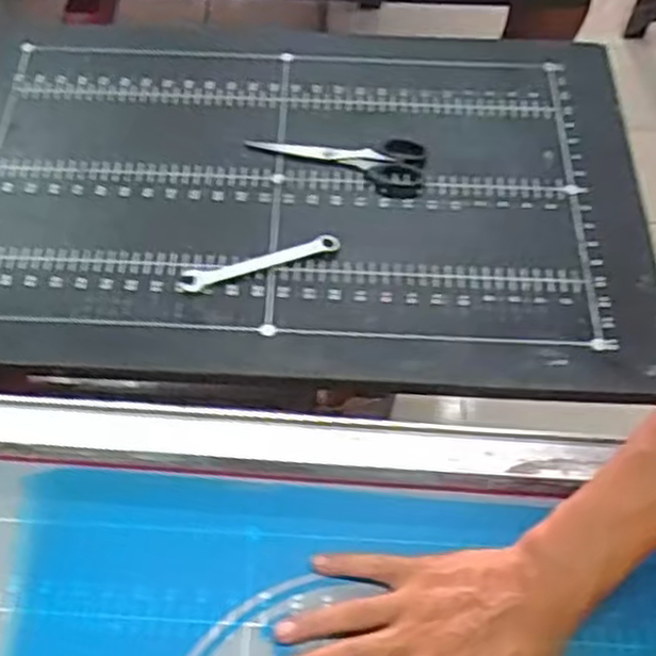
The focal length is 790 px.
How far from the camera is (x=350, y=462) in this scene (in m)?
0.515

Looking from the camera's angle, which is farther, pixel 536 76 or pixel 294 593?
pixel 536 76

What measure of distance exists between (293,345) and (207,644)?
23.2cm

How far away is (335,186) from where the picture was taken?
2.297 ft

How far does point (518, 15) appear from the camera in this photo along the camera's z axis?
3.013ft

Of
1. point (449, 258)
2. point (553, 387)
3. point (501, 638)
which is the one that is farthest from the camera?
point (449, 258)

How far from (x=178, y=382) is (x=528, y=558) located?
27.6 cm

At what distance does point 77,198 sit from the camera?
0.677 metres

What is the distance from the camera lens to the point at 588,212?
2.286ft

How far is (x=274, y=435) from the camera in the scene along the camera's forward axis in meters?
0.520

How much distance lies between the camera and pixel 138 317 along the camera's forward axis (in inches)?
23.81

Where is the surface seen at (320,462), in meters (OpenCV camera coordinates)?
(-0.007, 0.090, 0.514)

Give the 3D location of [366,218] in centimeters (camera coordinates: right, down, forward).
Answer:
(3.0, -8.8, 67.8)

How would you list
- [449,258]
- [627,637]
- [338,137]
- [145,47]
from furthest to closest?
[145,47]
[338,137]
[449,258]
[627,637]

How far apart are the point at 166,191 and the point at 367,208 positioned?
0.570 feet

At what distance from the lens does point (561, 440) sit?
0.532 metres

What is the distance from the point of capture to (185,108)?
0.758 meters

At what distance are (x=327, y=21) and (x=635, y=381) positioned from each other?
0.550m

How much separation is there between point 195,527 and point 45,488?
0.107 meters

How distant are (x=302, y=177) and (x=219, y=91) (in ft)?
0.457

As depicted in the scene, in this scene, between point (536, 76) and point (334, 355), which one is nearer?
point (334, 355)

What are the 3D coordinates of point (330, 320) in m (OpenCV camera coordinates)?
(0.000, -0.004, 0.615)

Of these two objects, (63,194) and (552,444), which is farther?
(63,194)
